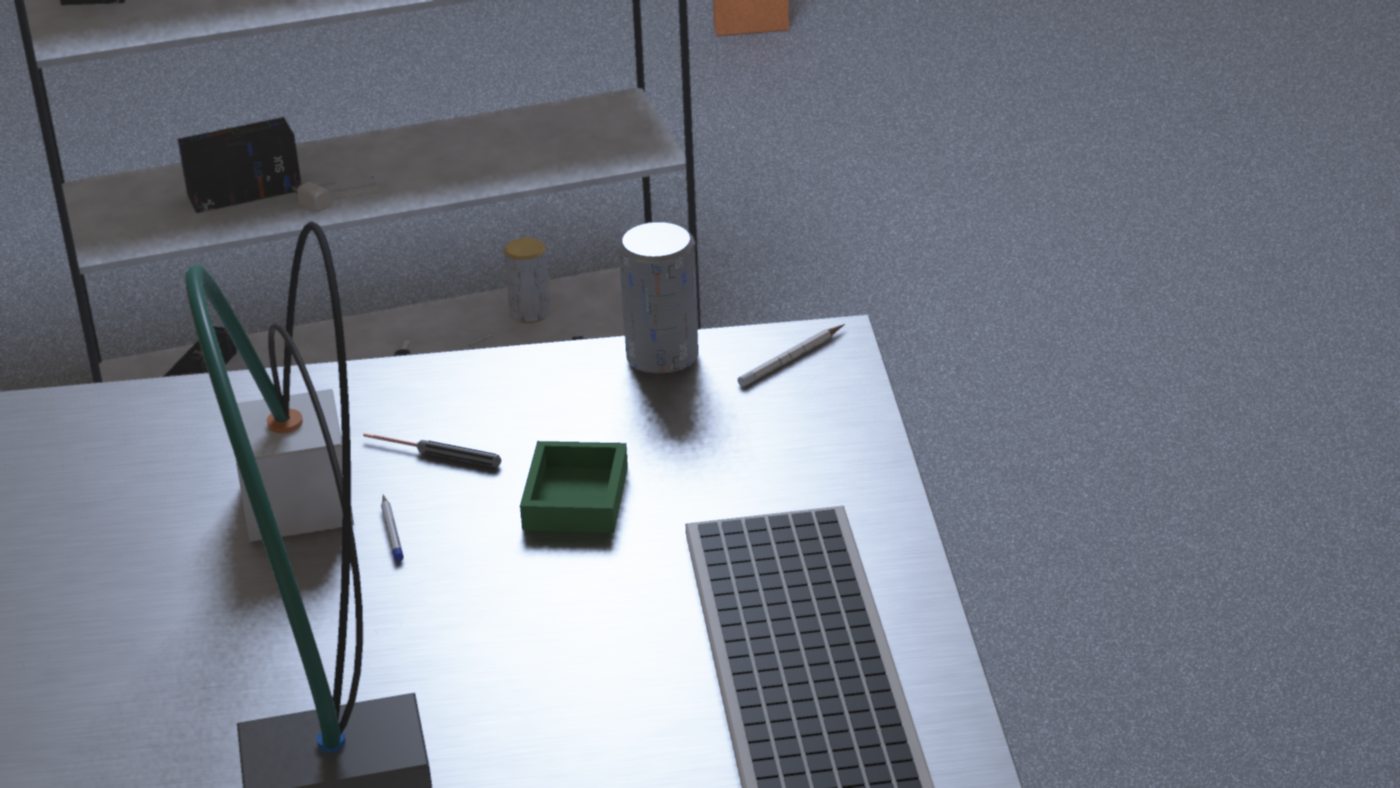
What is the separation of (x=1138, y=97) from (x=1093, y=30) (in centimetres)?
29.8

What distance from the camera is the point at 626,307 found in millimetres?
2108

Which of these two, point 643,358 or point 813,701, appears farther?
point 643,358

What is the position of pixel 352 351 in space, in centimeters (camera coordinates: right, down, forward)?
(-54.2, -6.6, 373.8)

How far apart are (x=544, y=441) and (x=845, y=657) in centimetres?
37.0

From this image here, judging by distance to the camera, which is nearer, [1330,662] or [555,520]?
[555,520]

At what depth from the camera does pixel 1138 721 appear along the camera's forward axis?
9.731 feet

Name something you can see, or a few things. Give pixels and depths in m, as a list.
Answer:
- pencil [787,356]: 2.135 m
- screwdriver [447,451]: 2.026 m

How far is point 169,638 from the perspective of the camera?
6.048ft

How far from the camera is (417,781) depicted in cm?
158.7

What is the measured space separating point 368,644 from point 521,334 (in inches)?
76.93

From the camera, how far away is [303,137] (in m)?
4.384

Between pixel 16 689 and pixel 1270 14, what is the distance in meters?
3.441

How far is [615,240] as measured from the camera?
158.37 inches

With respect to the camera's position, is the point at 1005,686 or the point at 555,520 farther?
the point at 1005,686

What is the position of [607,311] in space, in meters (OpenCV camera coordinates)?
(-0.147, -0.131, 3.810)

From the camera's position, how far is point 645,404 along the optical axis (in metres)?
2.092

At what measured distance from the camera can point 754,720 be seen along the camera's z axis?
1.714 metres
